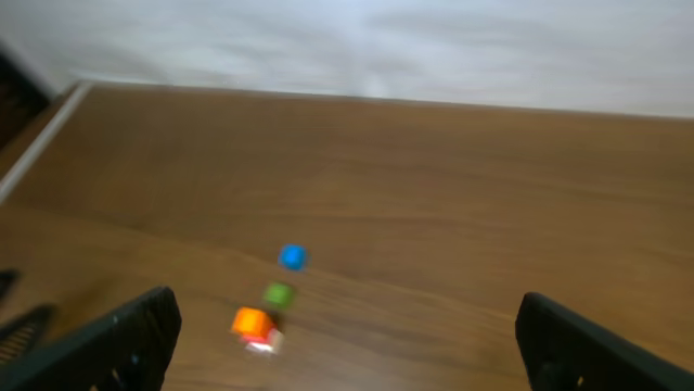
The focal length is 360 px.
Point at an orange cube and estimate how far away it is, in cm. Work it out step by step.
Pixel: (254, 325)
Edges: (236, 316), (269, 332)
Size in pixels = √((269 − 236)² + (332 − 316)²) = 37 px
Physical size ≈ 4.7 cm
Depth = focal length × physical size ÷ size in pixels = 360 × 4.7 ÷ 37 = 45.7 cm
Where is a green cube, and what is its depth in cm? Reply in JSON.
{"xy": [280, 292], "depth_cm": 51.0}
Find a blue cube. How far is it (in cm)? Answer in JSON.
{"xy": [293, 255], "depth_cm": 53.6}
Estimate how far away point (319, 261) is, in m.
0.534
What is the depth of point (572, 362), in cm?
7.4
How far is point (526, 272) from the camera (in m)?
0.481
